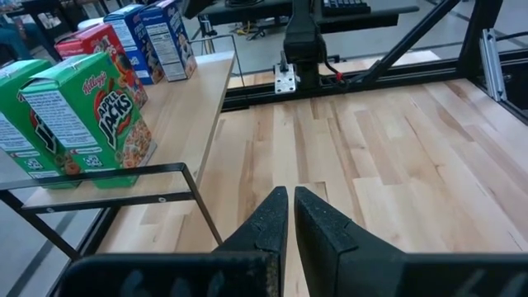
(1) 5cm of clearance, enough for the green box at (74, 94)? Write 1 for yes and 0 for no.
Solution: 0
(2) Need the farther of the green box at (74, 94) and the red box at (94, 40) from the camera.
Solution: red box
